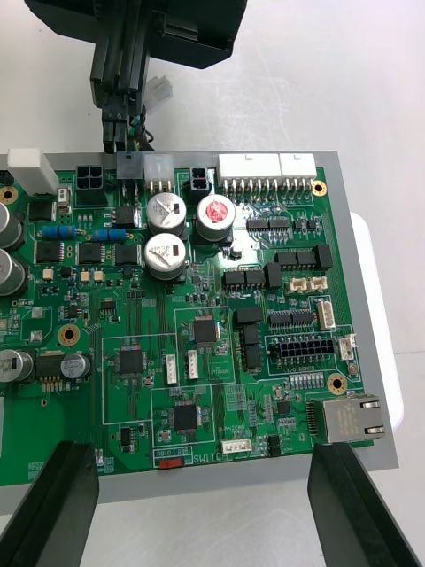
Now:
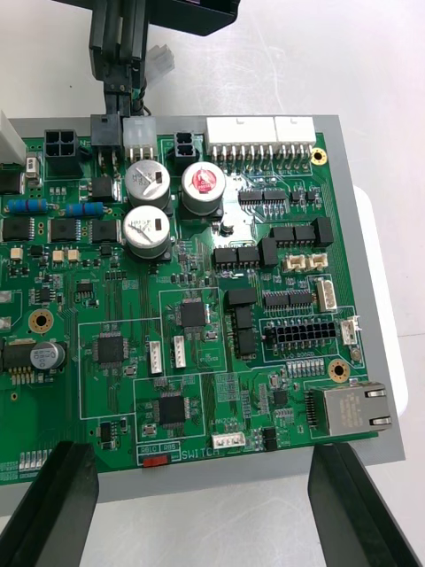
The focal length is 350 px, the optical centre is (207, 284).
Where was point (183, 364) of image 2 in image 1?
[196, 376]
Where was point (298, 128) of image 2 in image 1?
[301, 164]
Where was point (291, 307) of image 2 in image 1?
[294, 325]
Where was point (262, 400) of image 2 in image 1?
[267, 409]
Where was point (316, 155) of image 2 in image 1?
[317, 187]
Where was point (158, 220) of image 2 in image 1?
[175, 246]
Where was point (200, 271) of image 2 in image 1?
[211, 292]
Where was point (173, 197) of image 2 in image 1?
[187, 224]
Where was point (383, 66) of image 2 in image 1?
[382, 97]
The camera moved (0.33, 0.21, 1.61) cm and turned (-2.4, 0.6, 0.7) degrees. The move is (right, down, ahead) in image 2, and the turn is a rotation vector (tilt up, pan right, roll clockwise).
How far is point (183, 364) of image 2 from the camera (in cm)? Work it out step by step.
Match in image 1: (196, 376)
Lens distortion: small
Corrected for the turn = (196, 376) rotated by (2.4, -0.6, -0.7) degrees = (193, 361)
Parallax in x = 193 − 183 = 10 px
Pixels from centre = 193 − 207 = -14 px
Depth = (focal length × move right − pixels from centre × move ahead) / parallax = (350 × 0.33 − (-14) × 1.61) / 10 = (115.5 − (-22.54)) / 10 = 138.04 / 10 = 13.8 cm
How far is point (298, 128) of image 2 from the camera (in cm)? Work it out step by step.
Match in image 1: (301, 164)
Lens distortion: small
Corrected for the turn = (301, 164) rotated by (2.4, -0.6, -0.7) degrees = (297, 147)
Parallax in y = 147 − 128 = 19 px
Pixels from centre = 147 − 284 = -137 px
Depth = (focal length × move down − pixels from centre × move ahead) / parallax = (350 × 0.21 − (-137) × 1.61) / 19 = (73.5 − (-220.57)) / 19 = 294.07 / 19 = 15.5 cm
